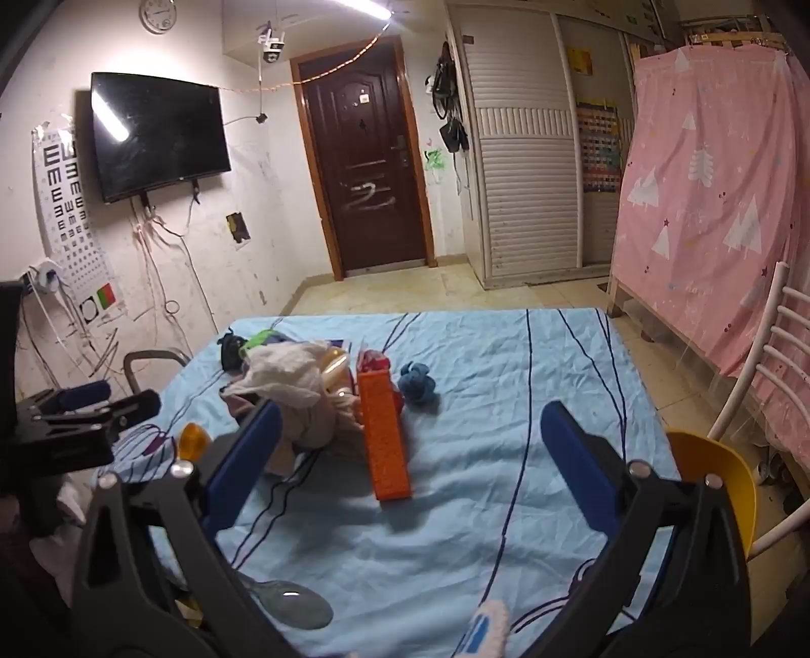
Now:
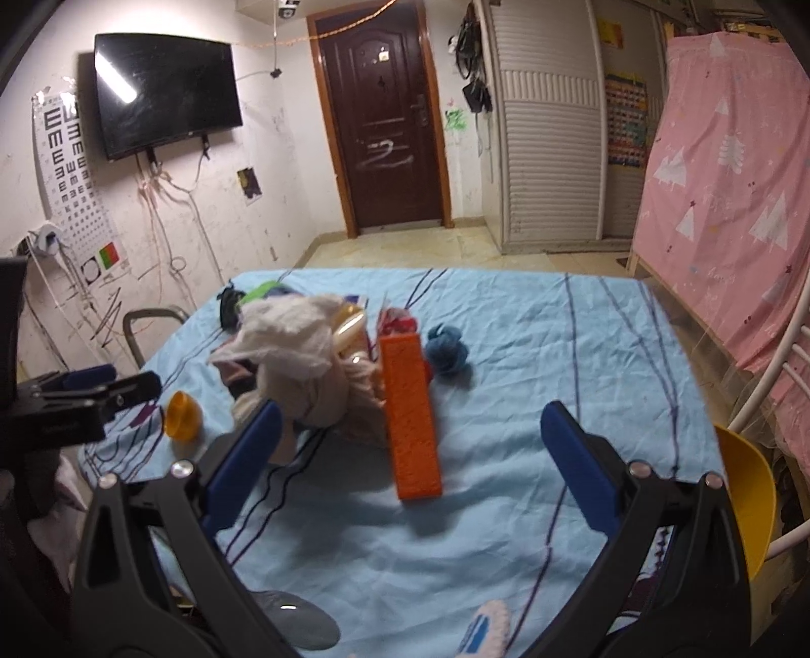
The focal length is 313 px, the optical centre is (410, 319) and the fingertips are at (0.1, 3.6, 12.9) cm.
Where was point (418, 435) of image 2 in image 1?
[390, 448]
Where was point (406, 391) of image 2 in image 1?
[380, 415]
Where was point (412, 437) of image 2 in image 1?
[385, 450]
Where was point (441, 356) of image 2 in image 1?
[411, 389]
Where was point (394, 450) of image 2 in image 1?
[371, 461]
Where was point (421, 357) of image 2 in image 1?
[393, 388]
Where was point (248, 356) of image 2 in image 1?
[256, 390]
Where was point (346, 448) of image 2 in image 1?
[335, 465]
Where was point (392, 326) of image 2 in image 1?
[369, 365]
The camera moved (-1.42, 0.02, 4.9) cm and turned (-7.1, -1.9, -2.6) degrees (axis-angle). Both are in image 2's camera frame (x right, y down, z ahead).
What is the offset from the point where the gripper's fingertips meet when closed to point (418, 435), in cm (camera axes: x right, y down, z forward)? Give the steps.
Same point in image 1: (390, 448)
Lens distortion: too large to triangulate
Depth ≈ 15.5 cm
Right of the camera ≈ 0.4 cm
Down from the camera ≈ 6.0 cm
Offset = (right, down, depth) - fingertips = (0.4, 6.0, 15.5) - (0.1, 3.6, 12.9) = (0.3, 2.4, 2.6) cm
Between the fingers? no
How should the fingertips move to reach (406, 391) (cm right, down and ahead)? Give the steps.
Same point in image 1: (380, 415)
Lens distortion: too large to triangulate
Depth ≈ 16.5 cm
Right of the camera = (x - centre x) · depth / focal length = (406 - 410) · 16.5 / 313 = -0.2 cm
Down from the camera = (y - centre y) · depth / focal length = (391 - 319) · 16.5 / 313 = 3.8 cm
Offset = (right, down, depth) - fingertips = (-0.2, 3.8, 16.5) - (0.1, 3.6, 12.9) = (-0.3, 0.2, 3.6) cm
Between the fingers? no
